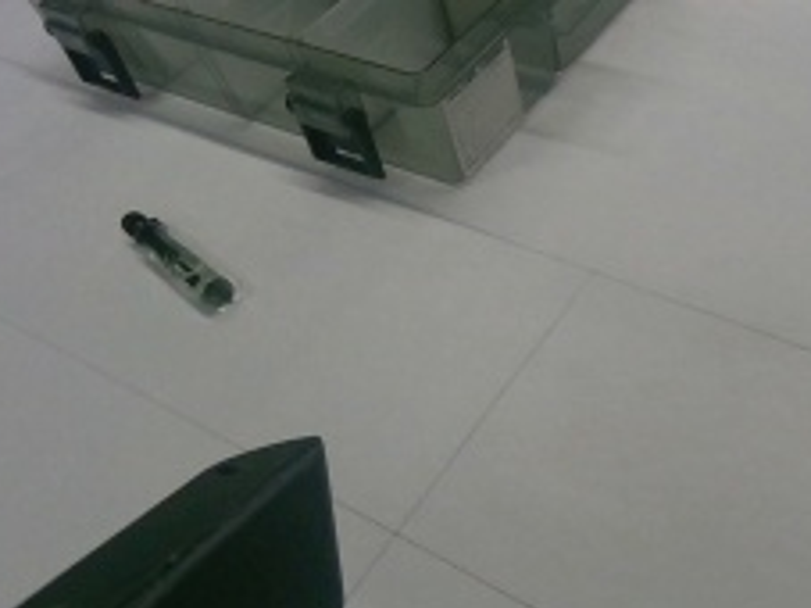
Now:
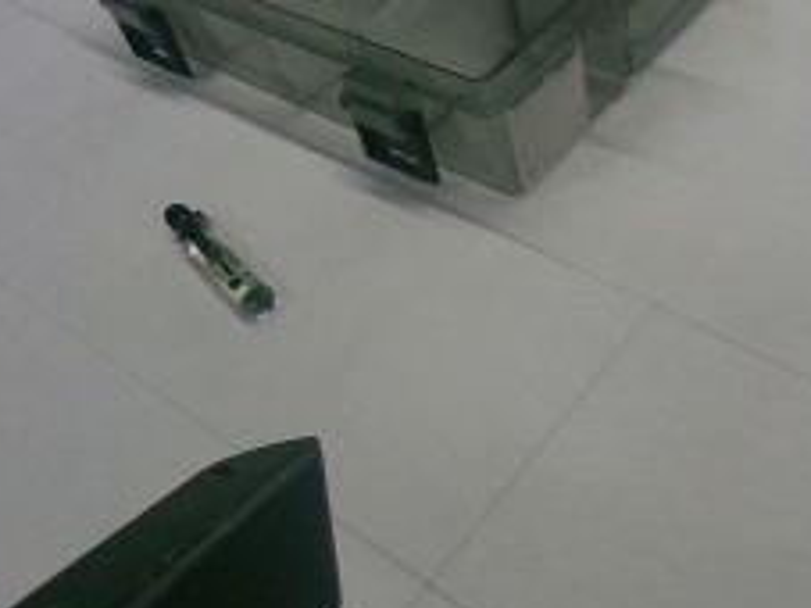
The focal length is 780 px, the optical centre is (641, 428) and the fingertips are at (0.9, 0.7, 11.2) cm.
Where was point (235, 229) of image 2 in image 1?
[191, 232]
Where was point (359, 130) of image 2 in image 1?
[305, 134]
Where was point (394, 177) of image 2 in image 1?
[342, 175]
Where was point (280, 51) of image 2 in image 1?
[225, 66]
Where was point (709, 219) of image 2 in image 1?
[639, 194]
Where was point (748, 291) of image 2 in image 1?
[681, 255]
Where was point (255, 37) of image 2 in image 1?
[200, 53]
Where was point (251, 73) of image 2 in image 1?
[199, 91]
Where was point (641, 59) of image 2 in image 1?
[567, 55]
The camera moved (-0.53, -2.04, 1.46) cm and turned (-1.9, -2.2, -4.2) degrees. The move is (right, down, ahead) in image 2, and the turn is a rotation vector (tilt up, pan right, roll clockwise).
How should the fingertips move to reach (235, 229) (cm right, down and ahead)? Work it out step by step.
Same point in image 1: (191, 232)
Lens distortion: small
Corrected for the turn = (191, 232) rotated by (1.9, 2.2, 4.2) degrees = (242, 178)
Disparity in y = 178 − 229 = -51 px
Pixels from centre = 178 − 428 = -250 px
Depth = (focal length × move down − pixels from centre × move ahead) ÷ disparity = (780 × (-2.04) − (-250) × 1.46) ÷ (-51) = (-1591.2 − (-365)) ÷ (-51) = -1226.2 ÷ (-51) = 24.0 cm
Right of the camera ≈ -12.7 cm
Down from the camera ≈ -6.1 cm
From the fingertips = (right, down, depth) − fingertips = (-12.7, -6.1, 24.0) − (0.9, 0.7, 11.2) = (-13.6, -6.8, 12.8) cm
Between the fingers? no
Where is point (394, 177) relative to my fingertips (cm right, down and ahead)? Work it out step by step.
Same point in image 1: (342, 175)
Lens distortion: small
Corrected for the turn = (342, 175) rotated by (1.9, 2.2, 4.2) degrees = (393, 130)
Disparity in y = 130 − 177 = -47 px
Pixels from centre = 130 − 428 = -298 px
Depth = (focal length × move down − pixels from centre × move ahead) ÷ disparity = (780 × (-2.04) − (-298) × 1.46) ÷ (-47) = (-1591.2 − (-435.08)) ÷ (-47) = -1156.12 ÷ (-47) = 24.6 cm
Right of the camera = (x − centre x) × depth ÷ focal length = (394 − 641) × 24.6 ÷ 780 = -7.8 cm
Down from the camera = (y − centre y) × depth ÷ focal length = (177 − 428) × 24.6 ÷ 780 = -7.9 cm
From the fingertips = (right, down, depth) − fingertips = (-7.8, -7.9, 24.6) − (0.9, 0.7, 11.2) = (-8.7, -8.6, 13.4) cm
Between the fingers? no
